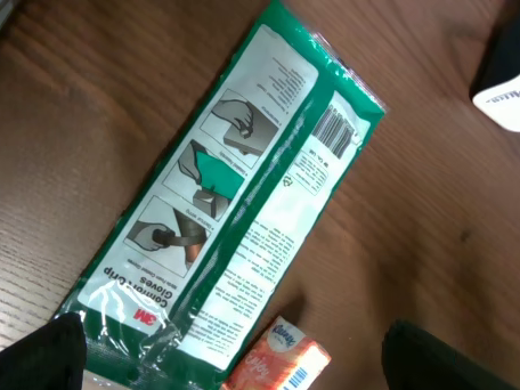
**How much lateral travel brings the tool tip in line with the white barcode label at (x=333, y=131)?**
It's 0.080 metres to the right.

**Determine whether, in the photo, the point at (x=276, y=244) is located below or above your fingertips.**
The point at (x=276, y=244) appears above the fingertips in the photo.

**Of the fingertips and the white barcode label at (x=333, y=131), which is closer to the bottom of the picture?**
The fingertips are nearer the bottom of the picture than the white barcode label at (x=333, y=131).

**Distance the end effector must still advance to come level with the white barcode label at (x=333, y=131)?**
0.232 metres along the approach axis.

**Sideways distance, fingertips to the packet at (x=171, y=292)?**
0.046 metres to the left to line up with the packet at (x=171, y=292).

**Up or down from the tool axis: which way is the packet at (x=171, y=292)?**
To aim directly at the packet at (x=171, y=292), the end effector must shift, in its own frame, down.

